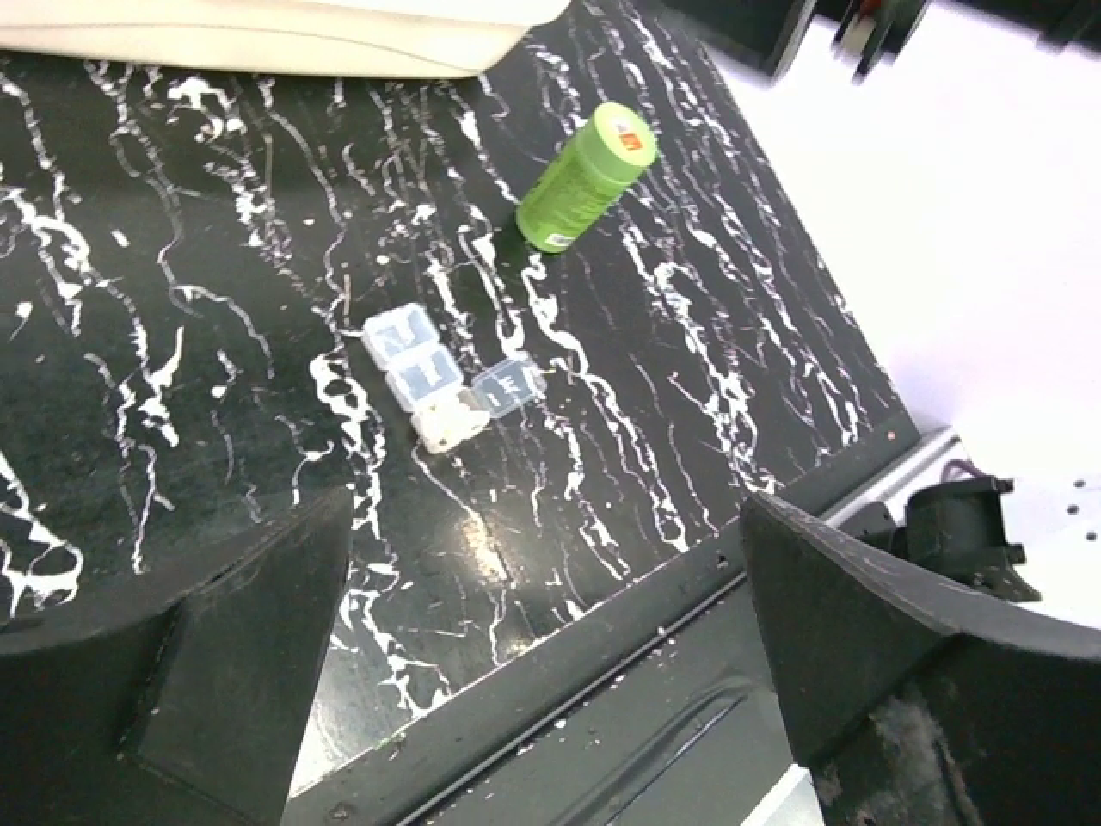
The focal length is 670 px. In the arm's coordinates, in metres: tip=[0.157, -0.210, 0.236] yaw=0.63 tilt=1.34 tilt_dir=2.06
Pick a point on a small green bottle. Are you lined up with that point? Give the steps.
Small green bottle: at (606, 155)
Going straight down, the gripper lands at: (302, 624)
Error right in the picture ≈ 0.116 m
Error up in the picture ≈ 0.283 m
Picture right, in the arm's axes = (cos(yaw), sin(yaw)) = (cos(0.63), sin(0.63)) = (0.808, 0.589)
Picture up, in the arm's axes = (-sin(yaw), cos(yaw)) = (-0.589, 0.808)
Move = error right × picture right + error up × picture up = 0.116 × (0.808, 0.589) + 0.283 × (-0.589, 0.808) = (-0.073, 0.297) m
New position = tip + move = (0.157, -0.210) + (-0.073, 0.297) = (0.084, 0.087) m
Distance to move = √((-0.073)² + 0.297²) = 0.306 m
Lined up (within 0.02 m)? 0.306 ≥ 0.02, so no
